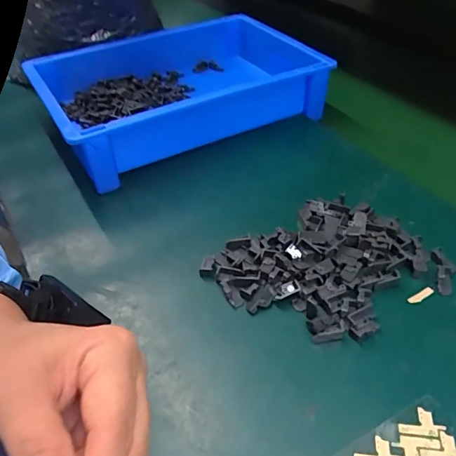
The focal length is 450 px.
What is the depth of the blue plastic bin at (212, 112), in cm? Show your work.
Edge pixels: (73, 151), (334, 60)
Real span ≈ 32.9 cm
Span in pixels = √((334 - 73)² + (151 - 60)²) = 276 px
Depth = focal length × real span / span in pixels = 450 × 32.9 / 276 = 53.6 cm
